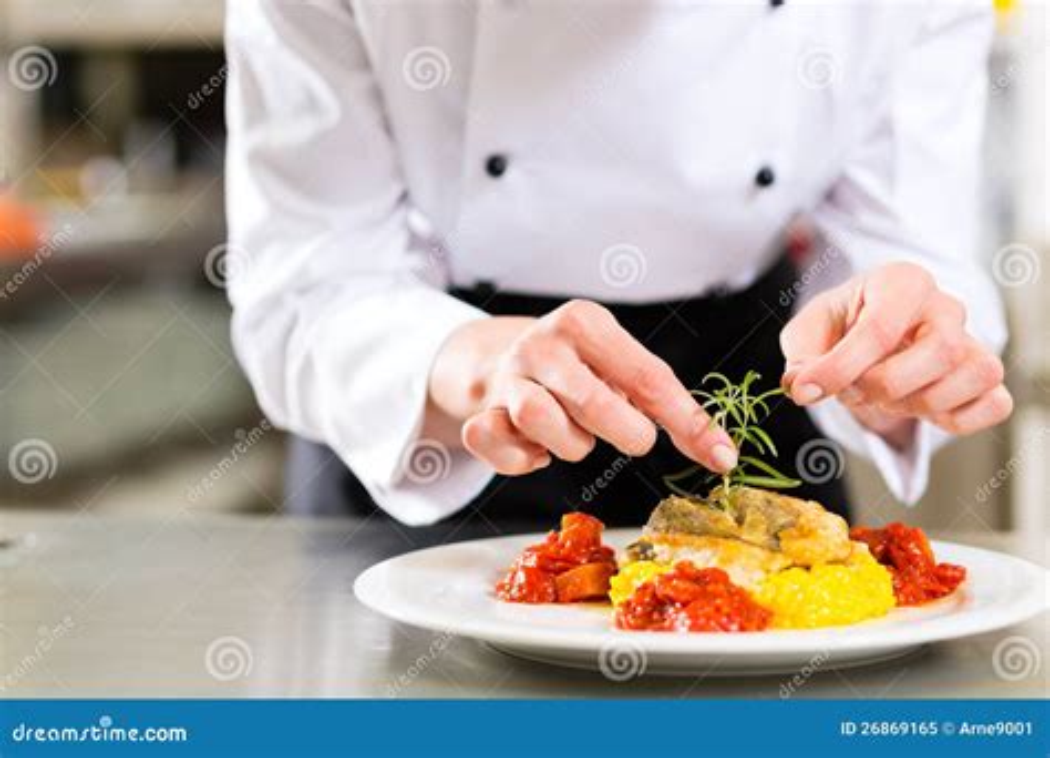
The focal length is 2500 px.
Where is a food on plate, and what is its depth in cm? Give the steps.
Pixel: (736, 550)
Edges: (510, 568), (962, 568)
Apparent size = 962 - 510 = 452 px
Actual size ~ 20.0 cm
Depth = focal length * actual size / apparent size = 2500 * 20.0 / 452 = 110.6 cm
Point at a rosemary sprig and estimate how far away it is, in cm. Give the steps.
Pixel: (743, 435)
Edges: (727, 504), (749, 371)
Apparent size = sqrt((749 - 727)**2 + (504 - 371)**2) = 135 px
Actual size ~ 6.2 cm
Depth = focal length * actual size / apparent size = 2500 * 6.2 / 135 = 114.8 cm
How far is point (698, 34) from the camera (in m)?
1.376
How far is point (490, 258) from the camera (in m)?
1.407
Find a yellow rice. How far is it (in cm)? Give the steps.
Pixel: (798, 590)
Edges: (610, 584), (891, 595)
Apparent size = sqrt((891 - 610)**2 + (595 - 584)**2) = 281 px
Actual size ~ 12.1 cm
Depth = focal length * actual size / apparent size = 2500 * 12.1 / 281 = 107.7 cm
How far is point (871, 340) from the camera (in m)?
1.125
